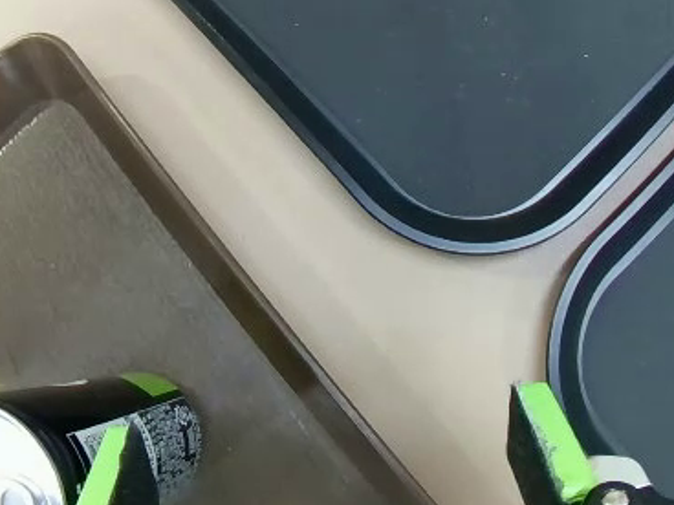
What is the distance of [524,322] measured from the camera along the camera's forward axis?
0.799 feet

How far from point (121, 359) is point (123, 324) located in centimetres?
1.4

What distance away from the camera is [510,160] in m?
0.248

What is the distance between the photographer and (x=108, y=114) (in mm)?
260

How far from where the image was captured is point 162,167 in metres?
0.259

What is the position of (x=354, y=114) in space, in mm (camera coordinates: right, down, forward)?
(7, -54, 256)

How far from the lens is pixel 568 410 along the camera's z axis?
0.769ft

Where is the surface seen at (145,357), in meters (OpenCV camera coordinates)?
(-0.076, 0.043, 0.256)

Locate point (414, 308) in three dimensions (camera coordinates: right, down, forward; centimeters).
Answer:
(3.0, 2.1, 24.8)

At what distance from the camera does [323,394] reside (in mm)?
247

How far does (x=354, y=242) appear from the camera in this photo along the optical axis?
25.3 centimetres

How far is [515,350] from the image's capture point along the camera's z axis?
0.797 ft

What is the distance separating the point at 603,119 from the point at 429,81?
2.81 inches

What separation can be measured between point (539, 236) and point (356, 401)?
0.092 meters

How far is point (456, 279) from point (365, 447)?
7.2cm

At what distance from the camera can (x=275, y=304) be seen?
25.4 cm

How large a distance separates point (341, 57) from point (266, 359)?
124 millimetres

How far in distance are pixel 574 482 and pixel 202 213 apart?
19.1cm
